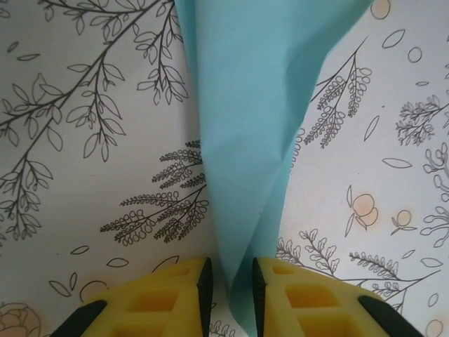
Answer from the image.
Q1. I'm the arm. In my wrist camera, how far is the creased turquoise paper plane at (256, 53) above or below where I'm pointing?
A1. Up by 6.7 cm

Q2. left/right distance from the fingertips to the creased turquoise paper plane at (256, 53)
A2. Right by 0.8 cm

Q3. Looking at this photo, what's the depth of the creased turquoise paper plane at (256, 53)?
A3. 8.7 cm

